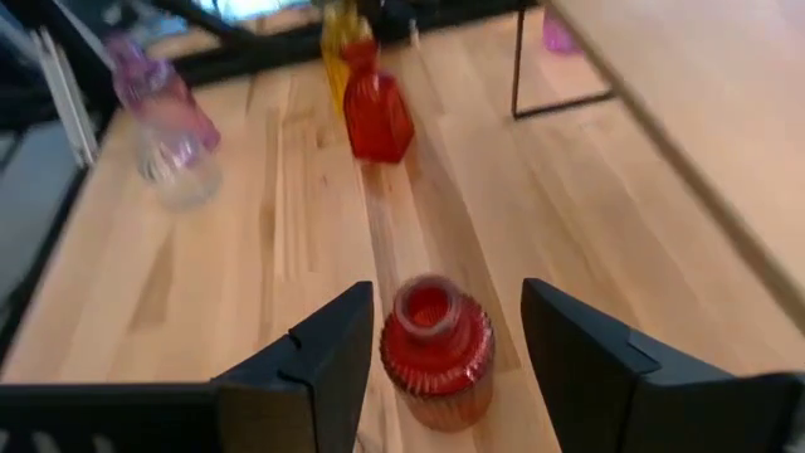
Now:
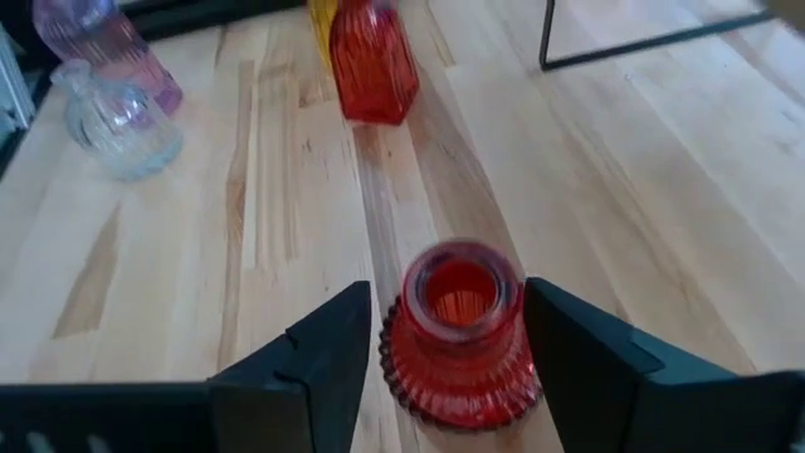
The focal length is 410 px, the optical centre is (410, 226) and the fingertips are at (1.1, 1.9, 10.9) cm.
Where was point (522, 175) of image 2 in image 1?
[494, 205]
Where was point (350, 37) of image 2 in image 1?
[359, 97]
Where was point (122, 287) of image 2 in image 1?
[180, 295]
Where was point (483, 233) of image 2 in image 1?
[461, 250]
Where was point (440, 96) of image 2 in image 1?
[431, 140]
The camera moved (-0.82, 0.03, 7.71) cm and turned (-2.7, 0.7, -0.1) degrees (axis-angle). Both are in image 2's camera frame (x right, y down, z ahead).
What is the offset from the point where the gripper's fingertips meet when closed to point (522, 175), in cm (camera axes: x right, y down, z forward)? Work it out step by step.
Same point in image 1: (494, 205)
Lens distortion: small
With the camera's turn undone = (494, 205) rotated by (2.7, -0.7, 0.1) degrees = (489, 186)
Parallax in x = 489 - 522 = -33 px
Pixels from centre = 489 - 410 = 79 px
Depth = (focal length * move right - pixels from centre * move ahead) / parallax = (410 * (-0.82) - 79 * 7.71) / (-33) = (-336.2 - 609.09) / (-33) = -945.29 / (-33) = 28.6 cm
Right of the camera = (x - centre x) * depth / focal length = (522 - 410) * 28.6 / 410 = 7.8 cm
Down from the camera = (y - centre y) * depth / focal length = (175 - 226) * 28.6 / 410 = -3.6 cm
Offset = (right, down, depth) - fingertips = (7.8, -3.6, 28.6) - (1.1, 1.9, 10.9) = (6.7, -5.5, 17.7) cm
Between the fingers? no
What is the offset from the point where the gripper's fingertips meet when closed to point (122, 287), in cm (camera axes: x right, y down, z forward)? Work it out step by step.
Same point in image 1: (180, 295)
Lens distortion: small
With the camera's turn undone = (180, 295) rotated by (2.7, -0.7, 0.1) degrees = (175, 275)
Parallax in x = 175 - 122 = 53 px
Pixels from centre = 175 - 410 = -235 px
Depth = (focal length * move right - pixels from centre * move ahead) / parallax = (410 * (-0.82) - (-235) * 7.71) / 53 = (-336.2 - (-1811.85)) / 53 = 1475.65 / 53 = 27.8 cm
Right of the camera: about -19.9 cm
Down from the camera: about 4.2 cm
Offset = (right, down, depth) - fingertips = (-19.9, 4.2, 27.8) - (1.1, 1.9, 10.9) = (-21.0, 2.3, 16.9) cm
Between the fingers? no
